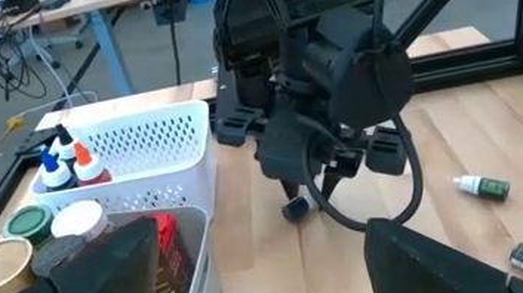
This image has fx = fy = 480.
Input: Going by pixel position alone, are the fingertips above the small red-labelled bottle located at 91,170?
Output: No.
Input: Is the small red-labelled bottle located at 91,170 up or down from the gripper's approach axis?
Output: Down.
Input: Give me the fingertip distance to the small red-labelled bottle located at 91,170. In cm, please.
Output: 41.6 cm.
